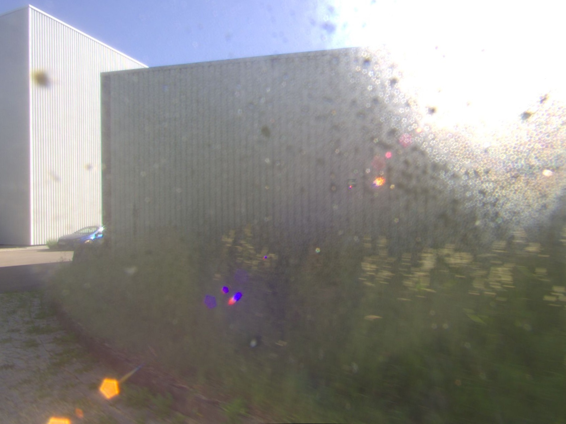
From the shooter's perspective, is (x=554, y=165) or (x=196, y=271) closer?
(x=196, y=271)

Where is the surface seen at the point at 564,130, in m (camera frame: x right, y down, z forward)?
(5.06, -1.42, 5.97)

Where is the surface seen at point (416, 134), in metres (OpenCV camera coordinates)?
(2.76, -1.54, 7.04)

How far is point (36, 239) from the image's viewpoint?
74.8ft

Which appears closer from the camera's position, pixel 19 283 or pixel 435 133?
pixel 435 133

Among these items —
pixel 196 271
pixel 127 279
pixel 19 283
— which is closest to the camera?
pixel 196 271

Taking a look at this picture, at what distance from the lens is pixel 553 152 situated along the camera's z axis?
19.8 feet

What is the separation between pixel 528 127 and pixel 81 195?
88.4 feet

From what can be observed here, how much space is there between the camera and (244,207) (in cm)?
874

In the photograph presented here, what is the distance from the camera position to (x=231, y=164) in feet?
29.1

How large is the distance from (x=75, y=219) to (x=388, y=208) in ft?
80.1

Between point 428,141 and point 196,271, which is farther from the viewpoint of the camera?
point 428,141

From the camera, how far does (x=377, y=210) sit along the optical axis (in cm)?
734

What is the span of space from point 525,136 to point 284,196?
198 inches

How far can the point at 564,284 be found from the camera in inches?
125

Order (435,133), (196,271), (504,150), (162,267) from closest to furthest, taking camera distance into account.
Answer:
(196,271) < (162,267) < (504,150) < (435,133)

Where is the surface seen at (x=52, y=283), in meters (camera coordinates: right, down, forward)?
(-5.42, 1.62, 8.54)

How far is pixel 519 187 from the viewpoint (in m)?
6.27

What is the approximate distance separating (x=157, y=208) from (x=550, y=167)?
9210 millimetres

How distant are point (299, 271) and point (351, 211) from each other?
3.28 metres

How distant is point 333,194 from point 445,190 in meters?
2.34

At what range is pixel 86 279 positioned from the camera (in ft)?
22.6

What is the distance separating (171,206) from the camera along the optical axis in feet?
31.8
